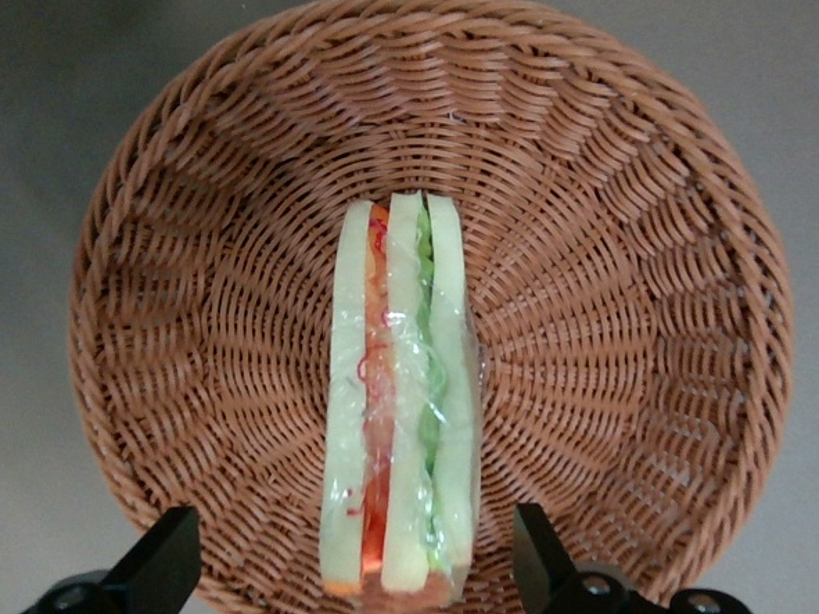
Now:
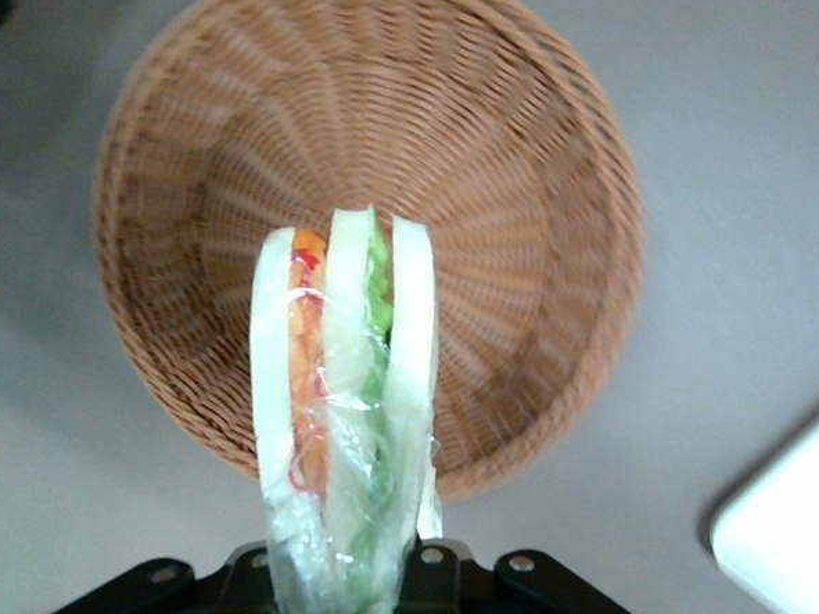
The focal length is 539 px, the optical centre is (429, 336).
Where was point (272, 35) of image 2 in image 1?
[416, 70]
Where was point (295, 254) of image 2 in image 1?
moved
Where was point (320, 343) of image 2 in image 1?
moved
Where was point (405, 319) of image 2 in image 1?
moved
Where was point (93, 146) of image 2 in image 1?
[129, 95]
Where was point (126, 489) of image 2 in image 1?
[7, 503]
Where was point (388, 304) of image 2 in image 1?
moved
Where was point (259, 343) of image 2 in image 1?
moved
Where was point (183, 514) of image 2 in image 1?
[68, 555]
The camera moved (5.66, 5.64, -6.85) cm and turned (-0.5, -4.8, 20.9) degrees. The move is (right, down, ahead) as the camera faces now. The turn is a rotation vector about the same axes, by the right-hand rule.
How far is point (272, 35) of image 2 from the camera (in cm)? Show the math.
Same point in image 1: (416, 70)
Lens distortion: small
Corrected for the turn = (416, 70) rotated by (0.5, 4.8, -20.9) degrees = (365, 80)
Disparity in x = 365 - 272 = 93 px
Pixels from centre = 365 - 429 = -64 px
Depth = (focal length * move right - pixels from centre * move ahead) / disparity = (539 * 5.66 - (-64) * (-6.85)) / 93 = (3050.74 - 438.4) / 93 = 2612.34 / 93 = 28.1 cm
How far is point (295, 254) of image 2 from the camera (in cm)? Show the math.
Same point in image 1: it moved, so can't triangulate
Estimated depth ≈ 12.1 cm
